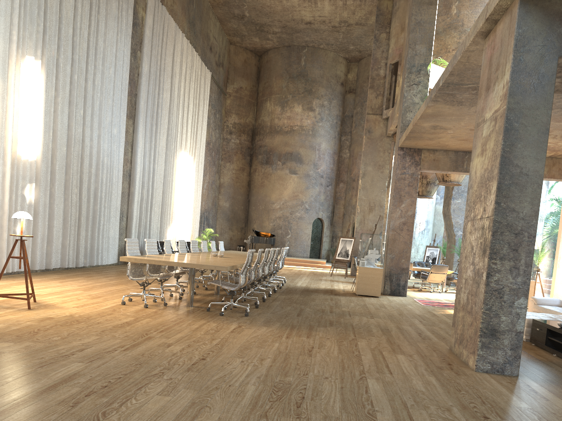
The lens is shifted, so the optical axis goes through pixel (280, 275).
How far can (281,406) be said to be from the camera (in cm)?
350

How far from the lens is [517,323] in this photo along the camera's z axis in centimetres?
500

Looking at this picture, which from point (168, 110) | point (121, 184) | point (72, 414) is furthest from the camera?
point (168, 110)

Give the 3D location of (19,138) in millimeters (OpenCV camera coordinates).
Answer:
(-5202, -2733, 9594)

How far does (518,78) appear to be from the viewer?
15.9ft

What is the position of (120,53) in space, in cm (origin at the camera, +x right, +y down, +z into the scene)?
(-446, -619, 1341)

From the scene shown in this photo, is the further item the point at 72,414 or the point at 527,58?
the point at 527,58

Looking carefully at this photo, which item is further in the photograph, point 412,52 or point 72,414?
point 412,52

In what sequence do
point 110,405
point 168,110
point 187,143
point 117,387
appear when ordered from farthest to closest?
point 187,143, point 168,110, point 117,387, point 110,405

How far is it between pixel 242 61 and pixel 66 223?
61.4 ft

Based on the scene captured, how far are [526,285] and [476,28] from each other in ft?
10.4

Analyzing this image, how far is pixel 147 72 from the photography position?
606 inches

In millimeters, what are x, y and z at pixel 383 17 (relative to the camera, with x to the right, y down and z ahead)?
(4032, -10168, 18998)

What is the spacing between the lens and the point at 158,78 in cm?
1644

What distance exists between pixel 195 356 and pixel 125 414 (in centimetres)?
161

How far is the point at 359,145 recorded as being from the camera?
26.6 metres

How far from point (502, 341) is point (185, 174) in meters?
16.9

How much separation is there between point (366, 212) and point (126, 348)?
52.0 feet

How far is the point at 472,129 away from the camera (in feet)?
33.1

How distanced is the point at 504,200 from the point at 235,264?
13.1 ft

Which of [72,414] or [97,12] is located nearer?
[72,414]

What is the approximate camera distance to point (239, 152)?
2716 cm

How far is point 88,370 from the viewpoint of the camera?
3957 millimetres
